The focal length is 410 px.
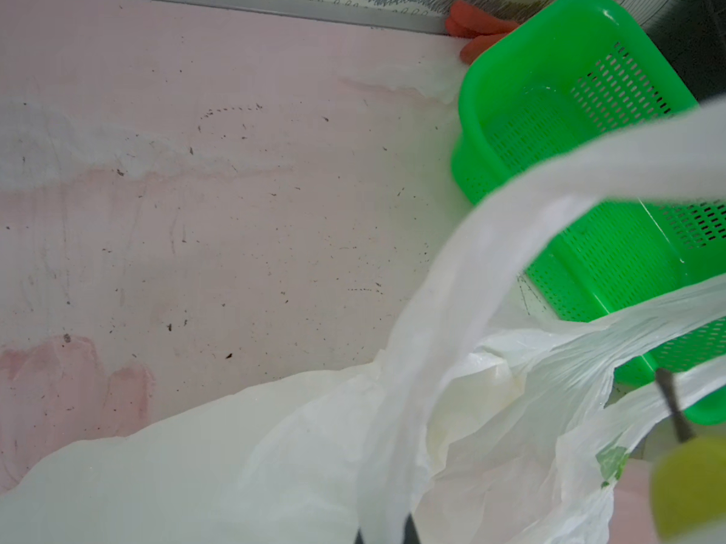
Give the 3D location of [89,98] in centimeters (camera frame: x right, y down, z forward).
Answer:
(-22.3, -13.3, 35.7)

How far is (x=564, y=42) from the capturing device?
44.0 cm

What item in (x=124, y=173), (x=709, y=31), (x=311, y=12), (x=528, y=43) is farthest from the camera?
(x=709, y=31)

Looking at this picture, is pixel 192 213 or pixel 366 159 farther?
pixel 366 159

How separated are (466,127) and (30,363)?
366 mm

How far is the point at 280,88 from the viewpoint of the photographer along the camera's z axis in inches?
16.03

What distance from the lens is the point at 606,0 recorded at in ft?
1.38

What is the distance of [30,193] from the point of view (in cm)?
32.8

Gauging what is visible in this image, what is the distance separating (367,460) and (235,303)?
0.925 ft

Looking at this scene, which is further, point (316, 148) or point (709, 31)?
point (709, 31)

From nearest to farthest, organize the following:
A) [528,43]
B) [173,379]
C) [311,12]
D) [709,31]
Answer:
[173,379]
[528,43]
[311,12]
[709,31]

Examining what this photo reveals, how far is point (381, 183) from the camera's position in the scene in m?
0.41

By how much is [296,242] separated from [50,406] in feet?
0.69

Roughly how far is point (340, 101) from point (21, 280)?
30.0 centimetres

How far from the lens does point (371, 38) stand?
0.45m

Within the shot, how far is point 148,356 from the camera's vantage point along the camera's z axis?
1.054ft

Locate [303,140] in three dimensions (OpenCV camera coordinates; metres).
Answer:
(-0.055, -0.116, 0.401)

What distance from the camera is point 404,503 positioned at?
0.08 metres

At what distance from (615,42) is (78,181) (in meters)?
0.53

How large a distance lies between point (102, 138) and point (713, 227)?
63.4 centimetres

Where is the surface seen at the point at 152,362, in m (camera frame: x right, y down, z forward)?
(-0.160, 0.065, 0.321)

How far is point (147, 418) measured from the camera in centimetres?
31.1

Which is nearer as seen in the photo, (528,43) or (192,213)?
(192,213)
